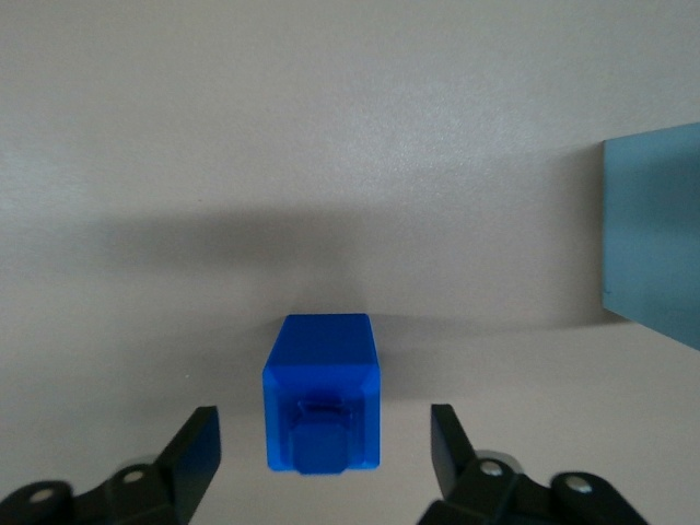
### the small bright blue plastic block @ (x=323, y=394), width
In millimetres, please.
45 mm

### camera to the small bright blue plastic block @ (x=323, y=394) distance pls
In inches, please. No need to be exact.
6 in

